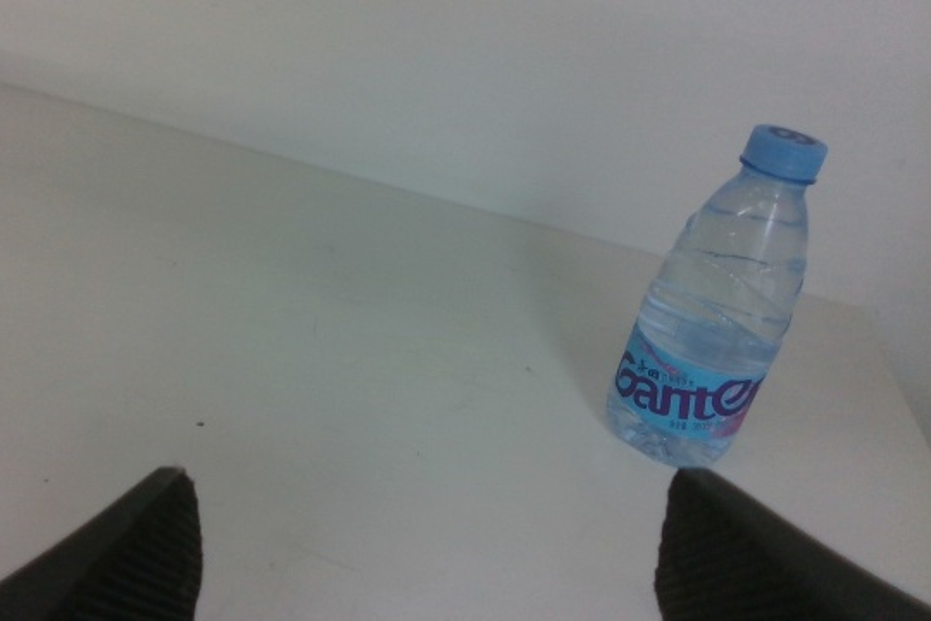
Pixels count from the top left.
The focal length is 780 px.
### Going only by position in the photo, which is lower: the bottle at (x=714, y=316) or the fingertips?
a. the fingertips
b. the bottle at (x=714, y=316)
a

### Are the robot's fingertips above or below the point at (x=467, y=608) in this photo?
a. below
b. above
b

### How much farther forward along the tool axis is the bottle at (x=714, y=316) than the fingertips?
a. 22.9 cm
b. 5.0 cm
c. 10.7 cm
a

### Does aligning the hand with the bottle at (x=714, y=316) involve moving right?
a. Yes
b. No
a

